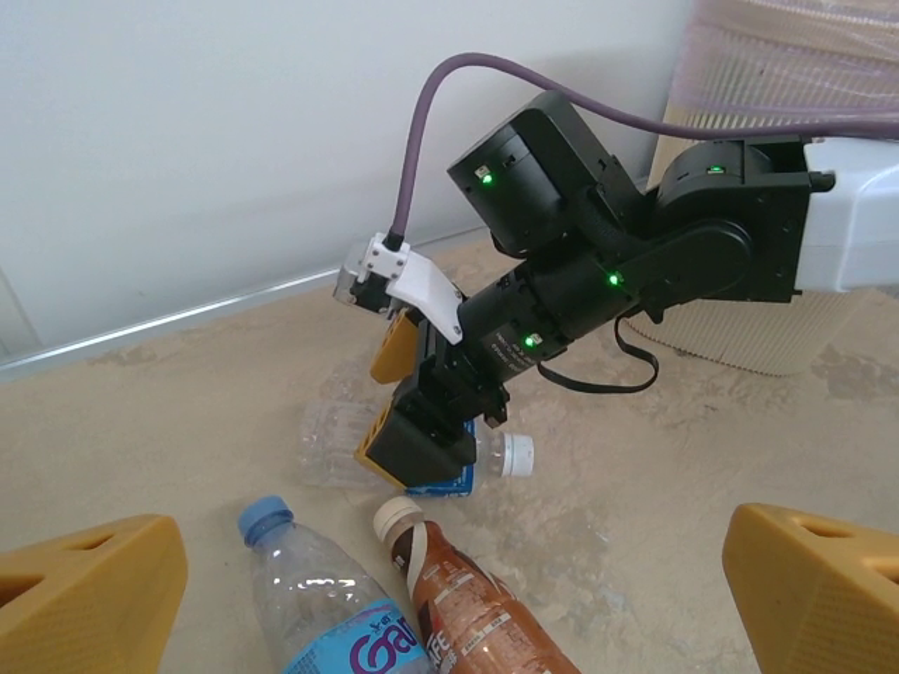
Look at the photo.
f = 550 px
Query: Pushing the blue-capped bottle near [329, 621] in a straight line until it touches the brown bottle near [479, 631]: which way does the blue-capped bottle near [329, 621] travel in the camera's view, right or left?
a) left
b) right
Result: b) right
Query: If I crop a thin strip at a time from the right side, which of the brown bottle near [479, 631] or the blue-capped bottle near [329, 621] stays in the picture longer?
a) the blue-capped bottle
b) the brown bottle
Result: a) the blue-capped bottle
